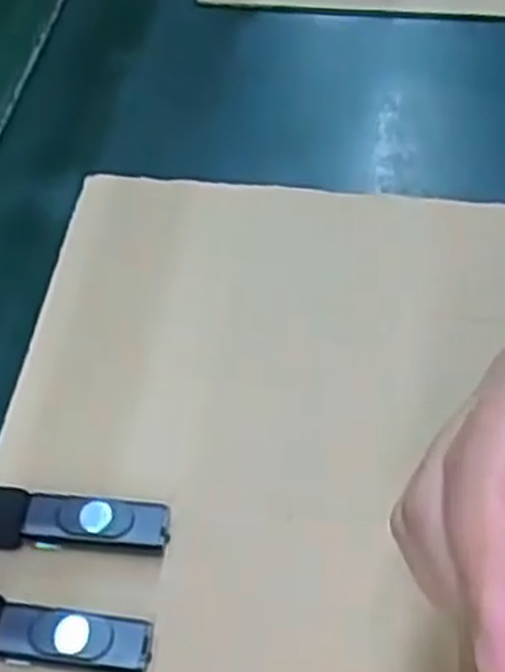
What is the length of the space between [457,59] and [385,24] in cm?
4.2

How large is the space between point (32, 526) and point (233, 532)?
6.4 centimetres

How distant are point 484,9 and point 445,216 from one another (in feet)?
0.46

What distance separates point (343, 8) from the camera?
46.7 cm

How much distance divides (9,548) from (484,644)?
16.9 cm

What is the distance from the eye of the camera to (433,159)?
0.41 m

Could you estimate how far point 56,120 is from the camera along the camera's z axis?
1.393 ft

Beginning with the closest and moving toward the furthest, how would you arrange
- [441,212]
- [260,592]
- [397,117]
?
[260,592], [441,212], [397,117]

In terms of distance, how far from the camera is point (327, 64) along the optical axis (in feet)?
1.48

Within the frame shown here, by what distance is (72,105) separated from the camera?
0.43 meters

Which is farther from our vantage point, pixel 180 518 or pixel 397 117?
pixel 397 117

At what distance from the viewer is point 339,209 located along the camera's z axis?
391 mm

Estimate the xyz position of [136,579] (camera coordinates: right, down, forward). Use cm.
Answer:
(-3.6, 7.6, 30.4)

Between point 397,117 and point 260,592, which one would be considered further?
point 397,117

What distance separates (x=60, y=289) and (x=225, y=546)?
0.12m

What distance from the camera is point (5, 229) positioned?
392 millimetres

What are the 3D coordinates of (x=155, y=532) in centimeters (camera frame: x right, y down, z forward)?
(-3.1, 6.2, 30.4)

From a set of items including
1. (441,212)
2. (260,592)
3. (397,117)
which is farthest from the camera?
(397,117)

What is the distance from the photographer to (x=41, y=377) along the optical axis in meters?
0.34

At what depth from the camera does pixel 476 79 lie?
0.44 metres

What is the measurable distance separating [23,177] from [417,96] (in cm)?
18.6

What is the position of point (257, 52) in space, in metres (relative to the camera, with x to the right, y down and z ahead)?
(0.003, -0.145, 0.461)
